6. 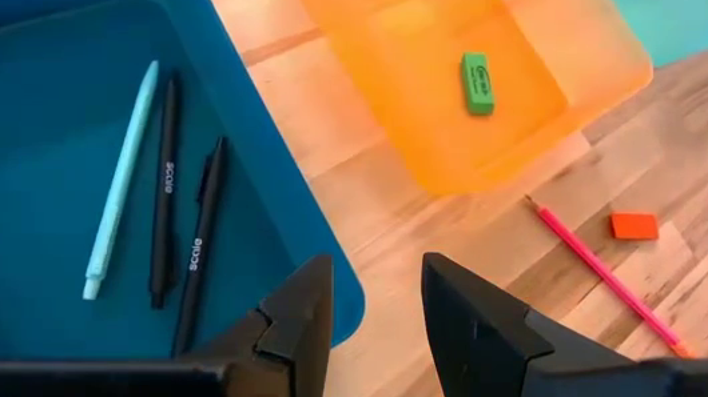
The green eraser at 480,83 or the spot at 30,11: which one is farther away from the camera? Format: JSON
{"value": "green eraser at 480,83"}
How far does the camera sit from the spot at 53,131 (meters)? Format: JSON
{"value_m": 0.245}
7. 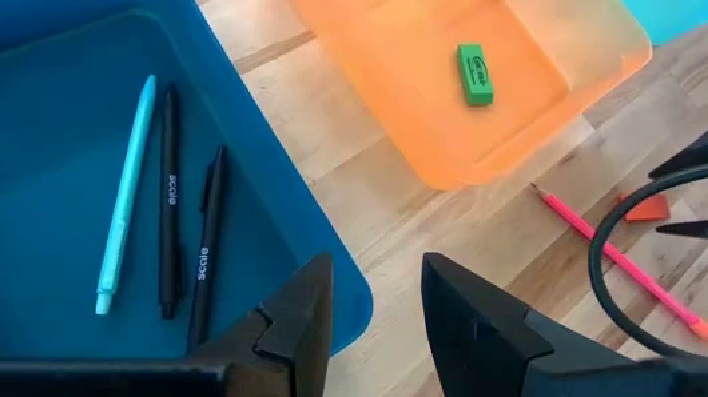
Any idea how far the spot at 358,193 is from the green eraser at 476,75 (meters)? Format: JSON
{"value_m": 0.135}
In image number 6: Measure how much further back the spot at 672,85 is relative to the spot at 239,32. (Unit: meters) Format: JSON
{"value_m": 0.120}
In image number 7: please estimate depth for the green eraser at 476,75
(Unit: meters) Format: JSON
{"value_m": 0.334}
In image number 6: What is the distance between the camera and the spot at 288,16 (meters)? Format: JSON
{"value_m": 0.311}
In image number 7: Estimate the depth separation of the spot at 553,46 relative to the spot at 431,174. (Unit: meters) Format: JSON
{"value_m": 0.065}
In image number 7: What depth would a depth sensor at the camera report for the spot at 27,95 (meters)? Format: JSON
{"value_m": 0.252}
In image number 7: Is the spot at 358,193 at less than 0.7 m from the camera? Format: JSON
{"value": true}
